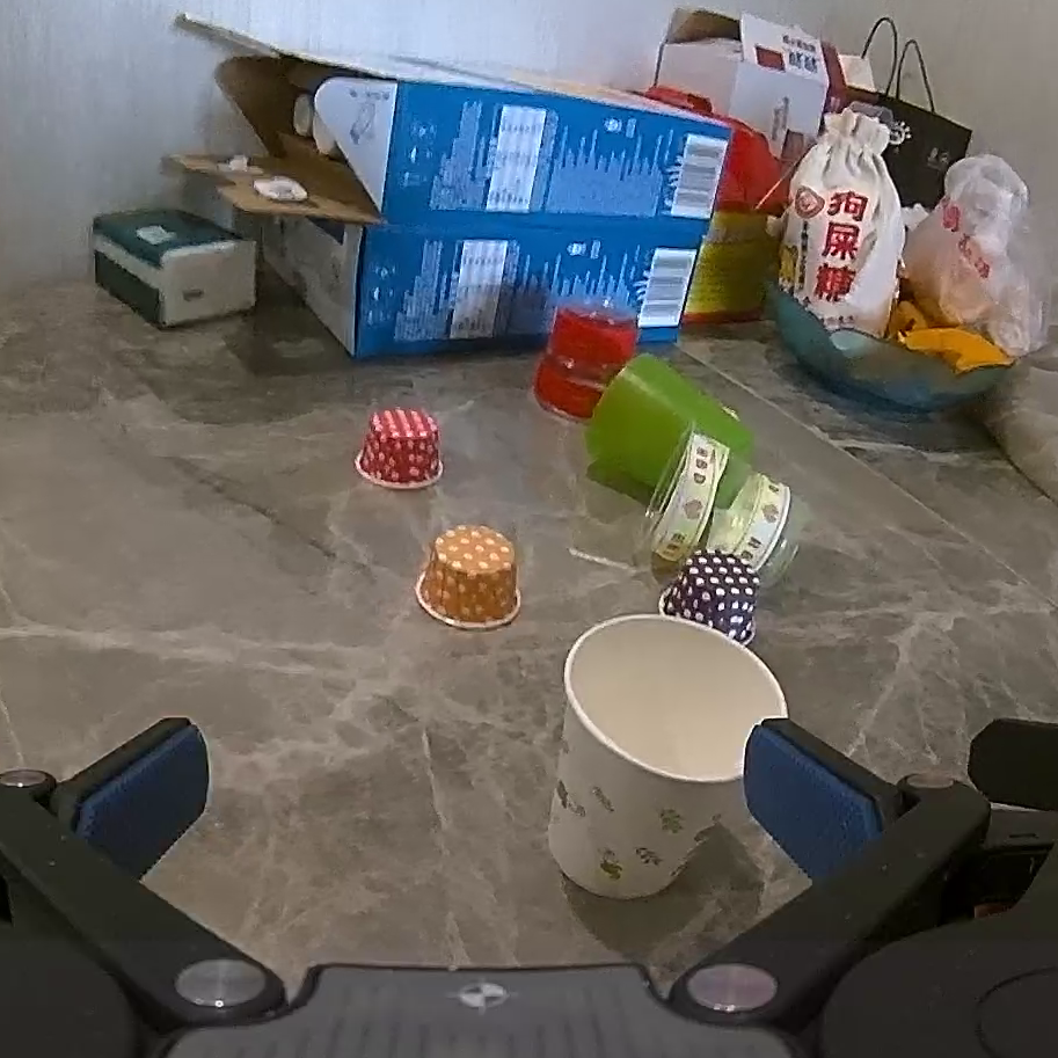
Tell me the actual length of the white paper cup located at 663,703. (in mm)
98 millimetres.
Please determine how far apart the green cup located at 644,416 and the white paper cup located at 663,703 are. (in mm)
Looks like 234 millimetres.
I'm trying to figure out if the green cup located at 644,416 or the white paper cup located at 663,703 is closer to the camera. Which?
The white paper cup, by the look of it.
